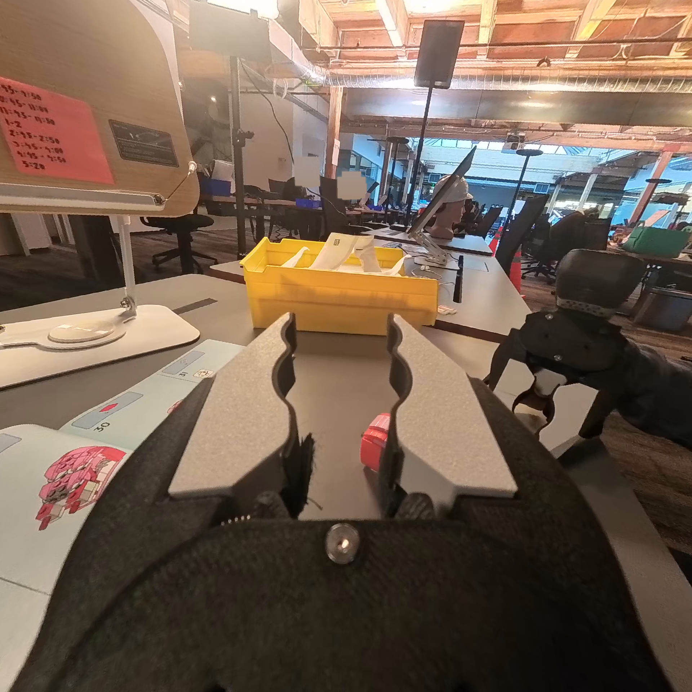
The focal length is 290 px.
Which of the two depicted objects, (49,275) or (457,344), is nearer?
(457,344)

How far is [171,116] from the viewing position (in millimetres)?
382

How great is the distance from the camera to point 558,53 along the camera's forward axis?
4.045 metres

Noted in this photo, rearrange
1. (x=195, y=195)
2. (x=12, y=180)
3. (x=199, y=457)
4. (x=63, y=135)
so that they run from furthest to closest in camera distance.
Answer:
1. (x=195, y=195)
2. (x=63, y=135)
3. (x=12, y=180)
4. (x=199, y=457)

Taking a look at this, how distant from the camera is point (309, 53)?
190.05 inches

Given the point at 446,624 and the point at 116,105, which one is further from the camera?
the point at 116,105

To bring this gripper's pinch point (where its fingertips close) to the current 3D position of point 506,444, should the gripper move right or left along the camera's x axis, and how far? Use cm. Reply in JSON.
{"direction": "right", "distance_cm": 4.0}

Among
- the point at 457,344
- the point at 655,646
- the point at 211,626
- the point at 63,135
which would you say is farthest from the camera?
the point at 457,344

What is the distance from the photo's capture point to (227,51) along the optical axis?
656 mm

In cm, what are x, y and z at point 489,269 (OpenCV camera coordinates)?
(57.1, -30.2, 115.1)

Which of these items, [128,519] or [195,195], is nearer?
[128,519]

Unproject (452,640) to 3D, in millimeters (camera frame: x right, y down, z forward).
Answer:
(15, 41, 40)

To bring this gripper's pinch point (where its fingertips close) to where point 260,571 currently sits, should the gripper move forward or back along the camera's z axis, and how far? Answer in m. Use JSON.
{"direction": "back", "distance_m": 0.105}

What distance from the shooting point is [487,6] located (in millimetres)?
3458

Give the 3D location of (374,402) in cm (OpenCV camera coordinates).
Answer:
(3.1, 6.2, 31.7)

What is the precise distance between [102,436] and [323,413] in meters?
0.180

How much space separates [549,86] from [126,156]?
6061 mm

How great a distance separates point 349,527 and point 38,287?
3.238 meters

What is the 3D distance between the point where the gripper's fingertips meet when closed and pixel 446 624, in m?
0.124

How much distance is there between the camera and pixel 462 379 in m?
0.092

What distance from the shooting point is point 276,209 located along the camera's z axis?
9.140ft

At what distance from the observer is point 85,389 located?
0.282m

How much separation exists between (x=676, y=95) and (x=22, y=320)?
22.811 ft

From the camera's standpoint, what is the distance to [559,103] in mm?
4388

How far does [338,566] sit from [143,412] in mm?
277

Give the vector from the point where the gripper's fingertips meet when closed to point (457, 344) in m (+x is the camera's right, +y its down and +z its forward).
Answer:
(0.186, 0.013, 0.335)

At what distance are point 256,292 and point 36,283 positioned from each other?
9.839ft
